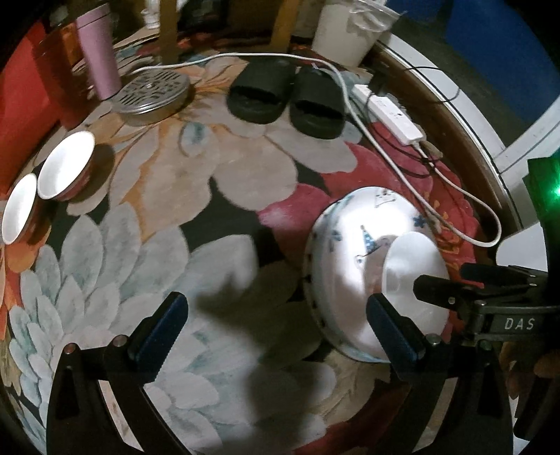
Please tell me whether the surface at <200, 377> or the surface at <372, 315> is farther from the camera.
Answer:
surface at <200, 377>
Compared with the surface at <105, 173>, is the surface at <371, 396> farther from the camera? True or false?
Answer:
False.
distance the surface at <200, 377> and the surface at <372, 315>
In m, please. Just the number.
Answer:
0.177
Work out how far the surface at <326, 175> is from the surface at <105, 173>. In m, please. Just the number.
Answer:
0.315
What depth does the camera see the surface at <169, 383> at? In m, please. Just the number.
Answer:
0.158
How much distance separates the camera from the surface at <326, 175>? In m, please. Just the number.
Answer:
0.287
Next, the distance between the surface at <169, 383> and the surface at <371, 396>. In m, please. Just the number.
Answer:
0.223
